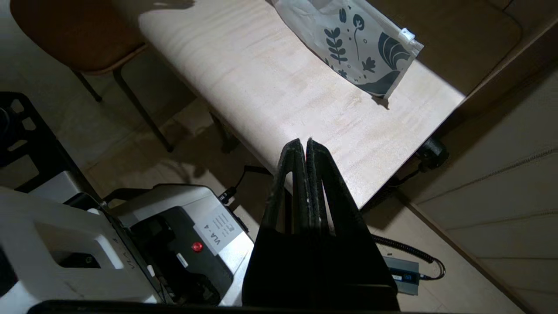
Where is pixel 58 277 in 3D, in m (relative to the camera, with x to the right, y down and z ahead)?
(-0.205, 0.111, 0.256)

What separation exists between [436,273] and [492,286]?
0.672 feet

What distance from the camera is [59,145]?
0.517 metres

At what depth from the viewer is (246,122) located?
1.062 ft

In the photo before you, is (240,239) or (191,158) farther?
(191,158)

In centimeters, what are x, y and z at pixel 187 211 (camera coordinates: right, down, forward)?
(-26.6, 15.7, 80.2)

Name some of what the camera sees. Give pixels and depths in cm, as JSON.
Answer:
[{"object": "bag", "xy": [352, 43], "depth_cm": 28.3}]

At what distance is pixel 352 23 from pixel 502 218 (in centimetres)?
75.0

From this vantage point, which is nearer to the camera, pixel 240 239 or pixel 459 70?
pixel 459 70

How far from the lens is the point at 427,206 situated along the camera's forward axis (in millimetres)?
989

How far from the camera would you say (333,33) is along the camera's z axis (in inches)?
11.65

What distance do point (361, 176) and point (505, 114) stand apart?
0.406m

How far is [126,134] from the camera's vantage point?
119.8 centimetres

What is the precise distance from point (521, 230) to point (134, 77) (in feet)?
5.005

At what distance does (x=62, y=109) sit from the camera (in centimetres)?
125.1

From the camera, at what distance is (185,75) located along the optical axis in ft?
1.173

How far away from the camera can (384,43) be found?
251mm

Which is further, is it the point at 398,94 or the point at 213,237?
the point at 213,237
